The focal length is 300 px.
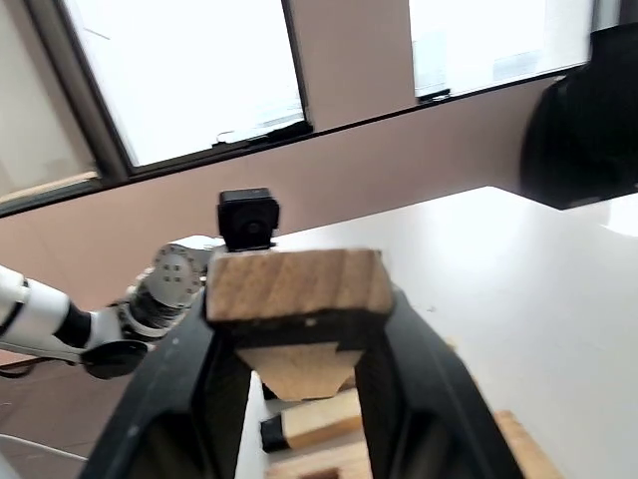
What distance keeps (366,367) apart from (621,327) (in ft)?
1.503

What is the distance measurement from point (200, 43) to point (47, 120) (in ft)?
2.635

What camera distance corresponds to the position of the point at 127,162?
4.959ft

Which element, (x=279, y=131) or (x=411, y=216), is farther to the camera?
(x=279, y=131)

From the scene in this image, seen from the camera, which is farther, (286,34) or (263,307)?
(286,34)

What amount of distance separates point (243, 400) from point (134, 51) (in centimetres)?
176.7

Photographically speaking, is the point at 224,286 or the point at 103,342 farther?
the point at 103,342

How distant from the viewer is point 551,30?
1.406 meters

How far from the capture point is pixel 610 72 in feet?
3.503

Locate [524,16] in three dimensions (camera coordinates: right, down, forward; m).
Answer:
(0.991, -1.107, 1.380)

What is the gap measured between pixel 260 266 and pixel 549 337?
445mm

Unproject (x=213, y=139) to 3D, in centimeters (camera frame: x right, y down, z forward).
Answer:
(-48.0, -58.4, 151.1)

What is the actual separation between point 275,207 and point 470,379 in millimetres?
182

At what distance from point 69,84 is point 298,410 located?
1.744 m

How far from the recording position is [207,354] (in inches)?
2.45

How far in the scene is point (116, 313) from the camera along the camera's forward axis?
37.1cm

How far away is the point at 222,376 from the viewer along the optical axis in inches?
2.68

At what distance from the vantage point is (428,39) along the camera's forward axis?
4.543ft

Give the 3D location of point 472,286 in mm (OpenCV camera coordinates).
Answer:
(264, 49, 494)

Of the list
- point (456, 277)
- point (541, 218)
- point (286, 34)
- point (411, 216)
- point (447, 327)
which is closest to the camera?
point (447, 327)

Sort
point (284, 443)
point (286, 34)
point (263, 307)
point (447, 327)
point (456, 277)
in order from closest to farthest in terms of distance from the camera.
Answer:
point (263, 307)
point (284, 443)
point (447, 327)
point (456, 277)
point (286, 34)

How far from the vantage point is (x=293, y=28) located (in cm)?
125.4

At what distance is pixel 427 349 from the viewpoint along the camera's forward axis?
0.212 feet
